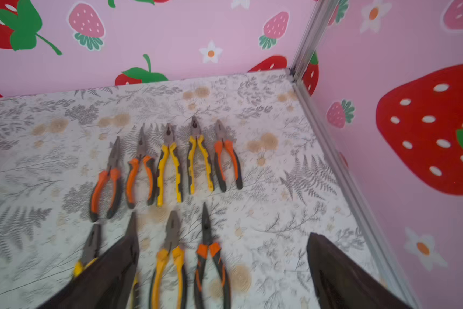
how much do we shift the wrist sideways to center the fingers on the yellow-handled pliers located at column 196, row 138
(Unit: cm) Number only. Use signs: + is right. -5.9
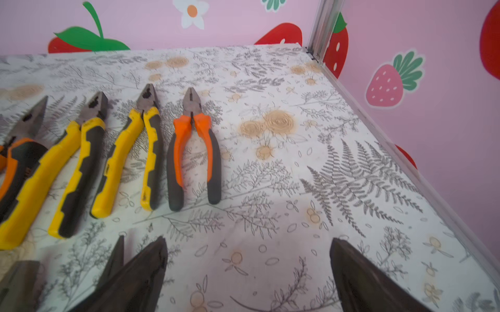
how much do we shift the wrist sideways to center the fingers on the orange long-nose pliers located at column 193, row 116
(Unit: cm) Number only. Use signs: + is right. -6.4
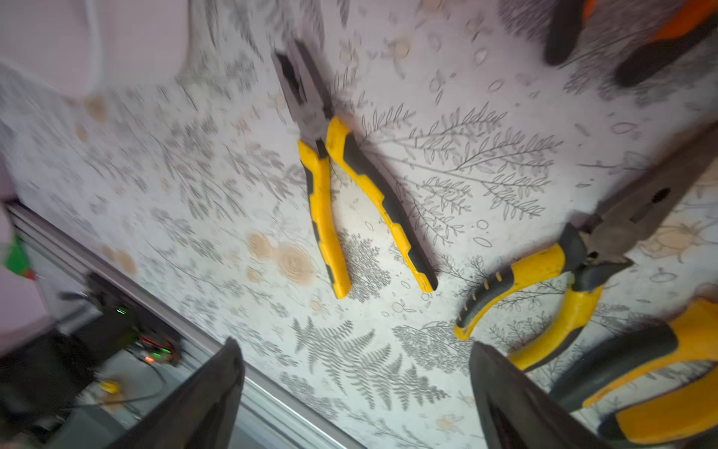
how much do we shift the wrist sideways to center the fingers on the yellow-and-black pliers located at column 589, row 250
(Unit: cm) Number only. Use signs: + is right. +12.5
